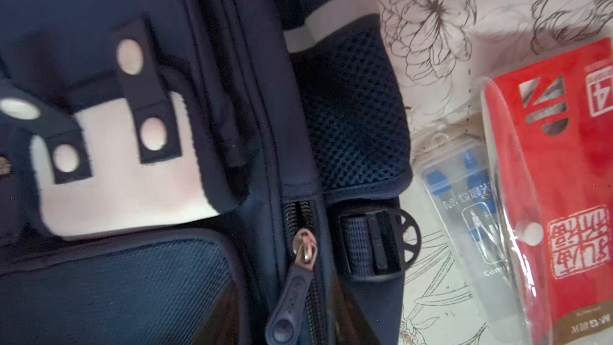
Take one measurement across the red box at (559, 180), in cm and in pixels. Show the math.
Real span ≈ 16.0 cm
Edges: (545, 60), (578, 337)
Apparent span = sqrt((578 - 545)^2 + (337 - 60)^2) = 279 px
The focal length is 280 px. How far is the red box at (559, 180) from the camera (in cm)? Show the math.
Distance = focal length * real span / apparent span = 280 * 16.0 / 279 = 16.1 cm
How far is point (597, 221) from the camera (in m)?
0.159
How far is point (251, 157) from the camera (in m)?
0.125
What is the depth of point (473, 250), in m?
0.182
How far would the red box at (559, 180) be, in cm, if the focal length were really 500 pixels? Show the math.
Distance = focal length * real span / apparent span = 500 * 16.0 / 279 = 28.7 cm
